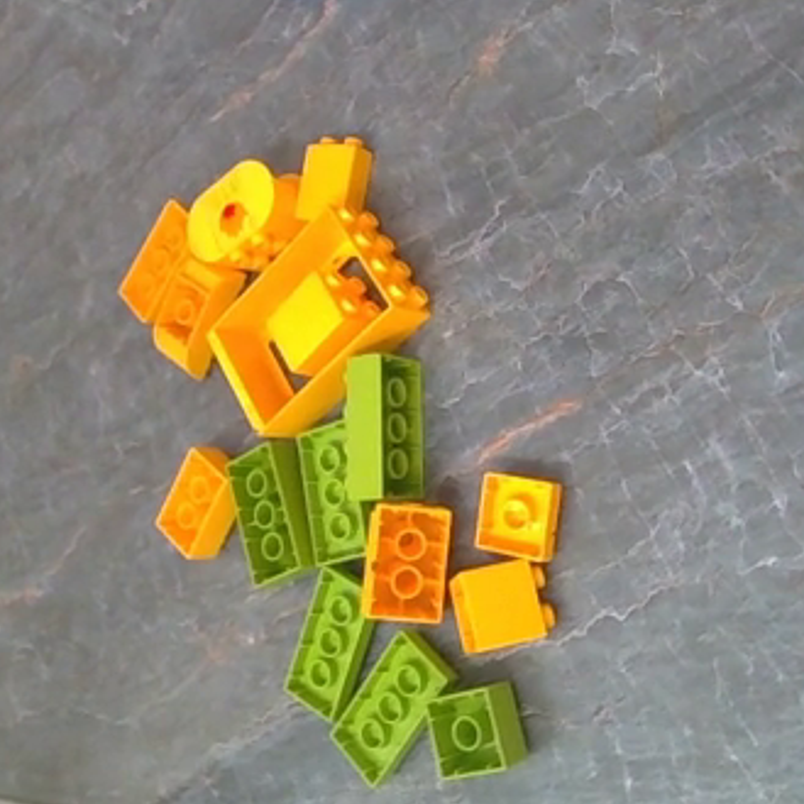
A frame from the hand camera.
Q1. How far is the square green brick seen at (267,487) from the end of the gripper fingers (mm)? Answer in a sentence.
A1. The gap from the gripper tips to the square green brick seen at (267,487) is around 375 mm.

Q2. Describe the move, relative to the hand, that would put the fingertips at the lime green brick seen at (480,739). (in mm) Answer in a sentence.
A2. In the tool frame, the lime green brick seen at (480,739) is offset from the fingertips by 27 mm right, 225 mm down and 208 mm forward.

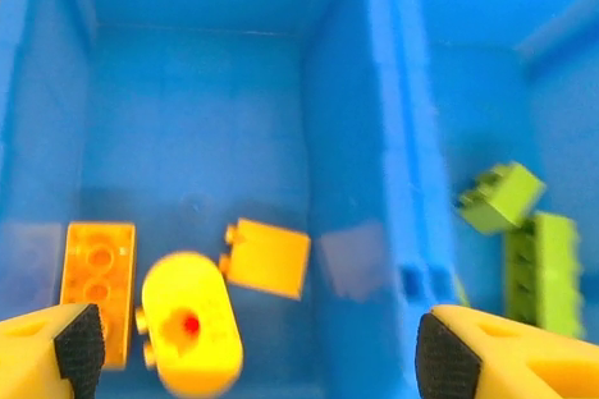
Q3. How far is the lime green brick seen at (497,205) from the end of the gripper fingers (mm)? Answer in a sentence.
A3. The gap from the gripper tips to the lime green brick seen at (497,205) is around 217 mm.

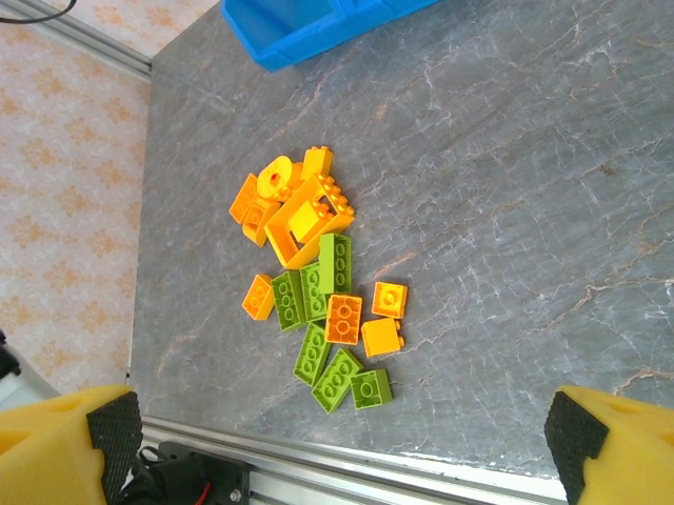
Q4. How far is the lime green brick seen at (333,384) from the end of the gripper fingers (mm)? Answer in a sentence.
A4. The gap from the gripper tips to the lime green brick seen at (333,384) is around 355 mm.

